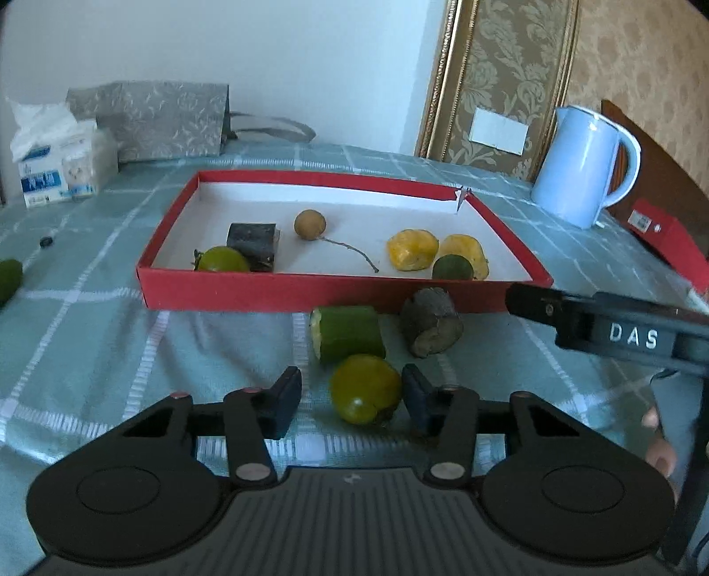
Input: Which has the larger distance to the camera, the spot at pixel (160, 332) or the spot at pixel (364, 457)?
Output: the spot at pixel (160, 332)
Input: Who's farther from the camera here, the spot at pixel (112, 340) or the spot at pixel (569, 165)?
Output: the spot at pixel (569, 165)
Input: Camera-to-spot at pixel (321, 254) range?
Output: 10.9 inches
Input: Along the viewing direction, how far away is the spot at pixel (315, 196)?
Output: 14.0 inches
Input: What's the camera's distance to the spot at pixel (517, 186)?
Output: 25.7 inches
Input: Give an estimate of the distance between the spot at pixel (321, 254) and the spot at pixel (160, 332).
Output: 5.7 inches
Input: In three-dimensional space, how far apart are the spot at pixel (364, 457) and the spot at pixel (517, 186)?
Output: 27.8 inches
